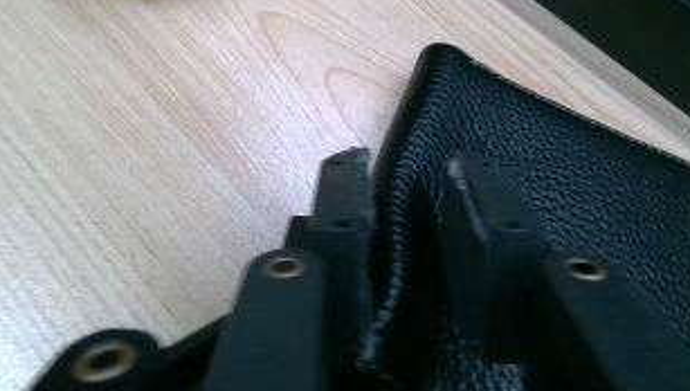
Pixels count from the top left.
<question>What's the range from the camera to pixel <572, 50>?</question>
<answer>The camera is 170 mm from pixel <572, 50>.</answer>
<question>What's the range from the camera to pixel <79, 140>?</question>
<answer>The camera is 119 mm from pixel <79, 140>.</answer>
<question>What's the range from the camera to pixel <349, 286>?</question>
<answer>The camera is 73 mm from pixel <349, 286>.</answer>
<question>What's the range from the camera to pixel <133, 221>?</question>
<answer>The camera is 111 mm from pixel <133, 221>.</answer>
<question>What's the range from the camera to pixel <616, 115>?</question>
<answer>The camera is 157 mm from pixel <616, 115>.</answer>
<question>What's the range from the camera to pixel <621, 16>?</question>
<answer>The camera is 162 mm from pixel <621, 16>.</answer>
